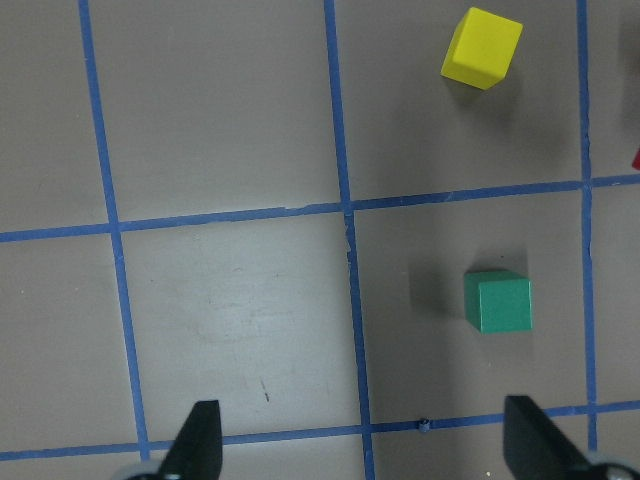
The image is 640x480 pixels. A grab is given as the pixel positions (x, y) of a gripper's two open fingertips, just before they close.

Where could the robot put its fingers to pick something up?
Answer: [[455, 278], [534, 316]]

